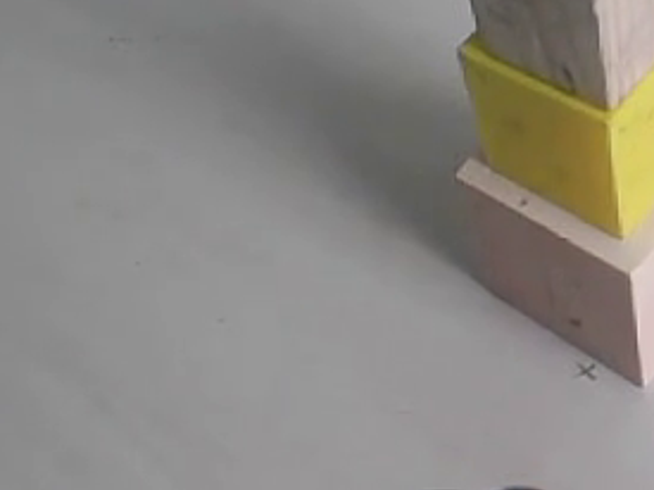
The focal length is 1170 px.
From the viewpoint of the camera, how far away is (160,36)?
2.063 ft

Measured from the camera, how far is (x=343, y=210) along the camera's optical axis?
1.739 feet

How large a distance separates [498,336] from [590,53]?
0.572 feet

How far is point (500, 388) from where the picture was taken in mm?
458

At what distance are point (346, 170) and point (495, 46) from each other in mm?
194

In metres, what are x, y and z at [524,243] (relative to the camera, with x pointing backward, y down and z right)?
(-0.421, 0.000, 0.072)

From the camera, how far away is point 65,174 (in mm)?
588

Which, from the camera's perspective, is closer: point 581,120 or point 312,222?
point 581,120

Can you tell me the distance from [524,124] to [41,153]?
0.304m

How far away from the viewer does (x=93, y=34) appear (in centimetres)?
64.2

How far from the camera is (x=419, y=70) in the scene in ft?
1.855

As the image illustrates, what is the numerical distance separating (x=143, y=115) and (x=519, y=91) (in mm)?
282

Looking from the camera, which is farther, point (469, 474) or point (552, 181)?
point (469, 474)

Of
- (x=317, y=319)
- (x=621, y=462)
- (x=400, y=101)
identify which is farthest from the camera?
(x=400, y=101)

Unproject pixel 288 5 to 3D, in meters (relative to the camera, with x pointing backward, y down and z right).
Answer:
(-0.616, -0.124, -0.019)

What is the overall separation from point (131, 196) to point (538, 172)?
0.791 ft

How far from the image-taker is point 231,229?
541 mm

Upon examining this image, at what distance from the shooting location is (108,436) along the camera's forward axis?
19.49 inches

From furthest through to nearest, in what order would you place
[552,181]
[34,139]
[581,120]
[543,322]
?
[34,139] > [543,322] > [552,181] > [581,120]

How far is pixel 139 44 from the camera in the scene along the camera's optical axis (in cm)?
62.9

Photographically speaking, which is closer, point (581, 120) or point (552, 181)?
point (581, 120)

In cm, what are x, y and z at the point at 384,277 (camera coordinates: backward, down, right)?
(-50.4, 1.4, 2.5)

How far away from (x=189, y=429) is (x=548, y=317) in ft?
0.501
